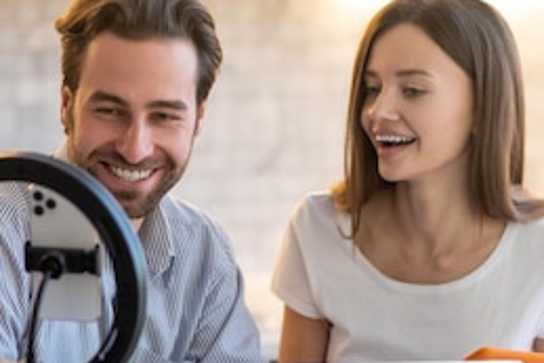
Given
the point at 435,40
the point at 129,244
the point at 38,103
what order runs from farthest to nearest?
the point at 38,103 > the point at 435,40 > the point at 129,244

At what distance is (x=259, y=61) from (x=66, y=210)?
2.60 meters

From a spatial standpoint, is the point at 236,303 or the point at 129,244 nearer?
the point at 129,244

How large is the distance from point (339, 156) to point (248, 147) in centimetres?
22

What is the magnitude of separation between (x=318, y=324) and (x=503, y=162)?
357mm

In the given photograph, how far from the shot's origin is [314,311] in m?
3.22

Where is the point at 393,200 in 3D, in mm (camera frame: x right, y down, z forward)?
(178, 28, 3232)

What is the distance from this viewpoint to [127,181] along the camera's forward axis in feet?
8.67

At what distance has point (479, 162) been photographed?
125 inches

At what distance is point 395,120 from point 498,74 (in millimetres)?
174

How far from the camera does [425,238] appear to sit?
3.20 metres

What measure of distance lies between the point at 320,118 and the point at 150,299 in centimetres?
207

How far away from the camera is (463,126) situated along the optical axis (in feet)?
10.4

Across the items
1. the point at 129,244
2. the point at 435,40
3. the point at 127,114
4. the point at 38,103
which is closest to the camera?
the point at 129,244

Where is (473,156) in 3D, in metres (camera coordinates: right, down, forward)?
(0.29, -0.04, 3.18)

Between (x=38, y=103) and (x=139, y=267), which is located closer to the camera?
(x=139, y=267)

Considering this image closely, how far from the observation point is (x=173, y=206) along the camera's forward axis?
9.21ft

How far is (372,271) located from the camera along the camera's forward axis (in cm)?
317

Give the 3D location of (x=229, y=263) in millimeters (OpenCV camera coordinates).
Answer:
(-54, 106, 2840)

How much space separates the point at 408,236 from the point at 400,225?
0.02 meters

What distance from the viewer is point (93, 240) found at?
2.14 m

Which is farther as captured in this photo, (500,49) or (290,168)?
(290,168)

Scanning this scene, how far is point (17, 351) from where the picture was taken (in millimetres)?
2548
